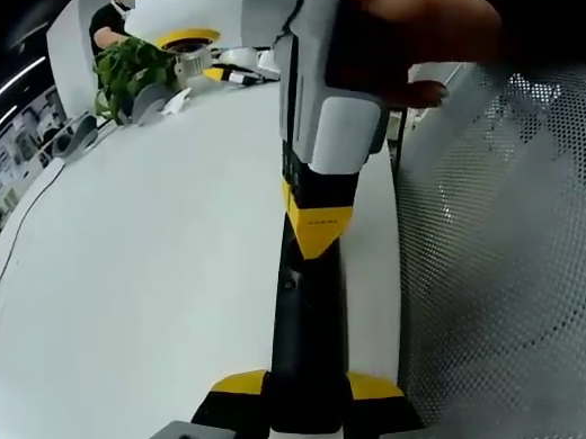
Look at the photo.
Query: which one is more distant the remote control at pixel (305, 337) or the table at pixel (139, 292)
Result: The table.
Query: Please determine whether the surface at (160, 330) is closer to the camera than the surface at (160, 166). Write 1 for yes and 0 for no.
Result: 1
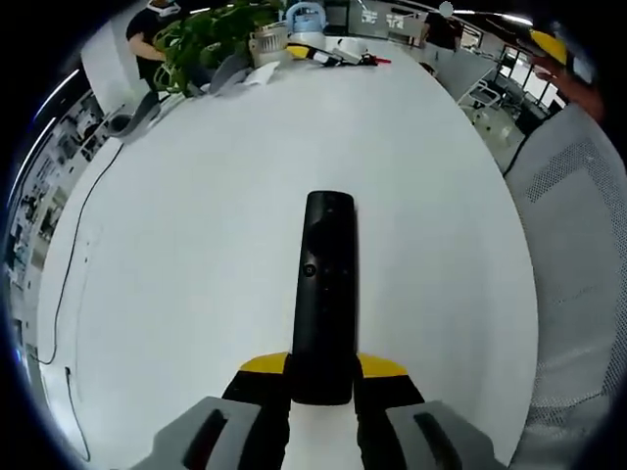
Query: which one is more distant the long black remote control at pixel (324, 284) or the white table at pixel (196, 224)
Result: The white table.
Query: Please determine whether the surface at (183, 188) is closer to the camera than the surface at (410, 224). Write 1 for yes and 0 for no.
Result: 0
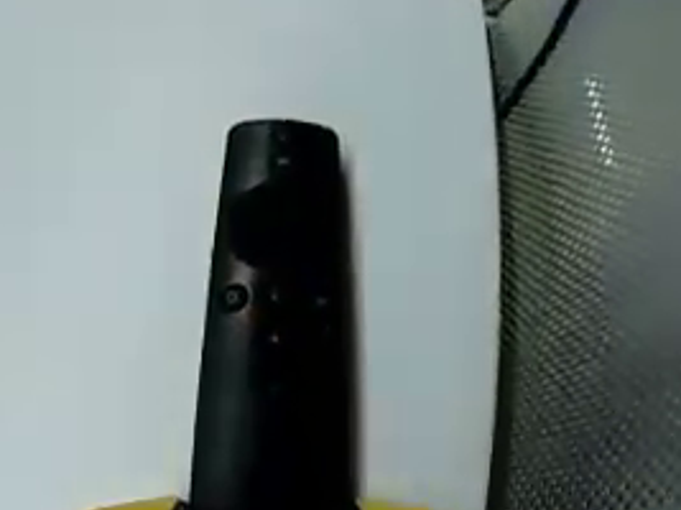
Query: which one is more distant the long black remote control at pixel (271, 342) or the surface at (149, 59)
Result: The surface at (149, 59).
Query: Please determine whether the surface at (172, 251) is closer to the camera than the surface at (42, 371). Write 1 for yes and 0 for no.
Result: 0
